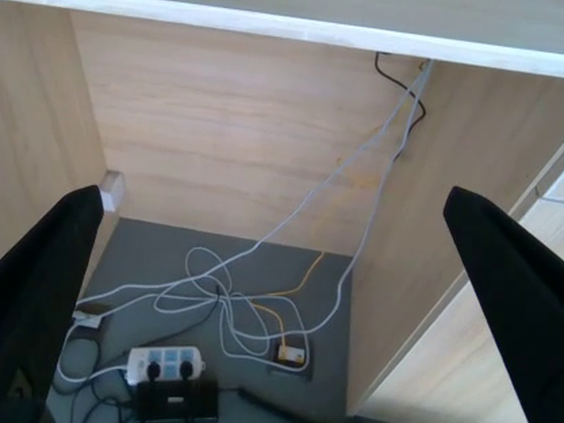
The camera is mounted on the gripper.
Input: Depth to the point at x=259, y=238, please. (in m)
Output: 1.36 meters.
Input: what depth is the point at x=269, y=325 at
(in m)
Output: 1.21 meters.
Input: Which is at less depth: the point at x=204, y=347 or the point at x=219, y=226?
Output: The point at x=204, y=347.
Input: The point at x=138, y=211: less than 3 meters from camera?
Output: Yes.
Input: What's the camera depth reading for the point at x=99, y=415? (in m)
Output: 1.03 meters.
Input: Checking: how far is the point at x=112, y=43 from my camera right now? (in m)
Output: 0.92 meters.
